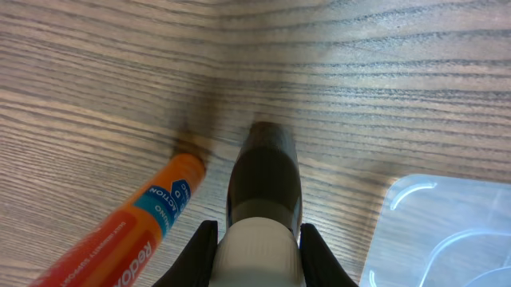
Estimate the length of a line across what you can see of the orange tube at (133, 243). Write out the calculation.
Real span ≈ 2.5 cm
Edge pixels: (109, 216), (148, 260)
Span in pixels = √((148 - 109)² + (260 - 216)²) = 59 px
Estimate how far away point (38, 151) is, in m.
0.199
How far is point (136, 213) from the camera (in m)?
0.117
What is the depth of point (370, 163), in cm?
17.0
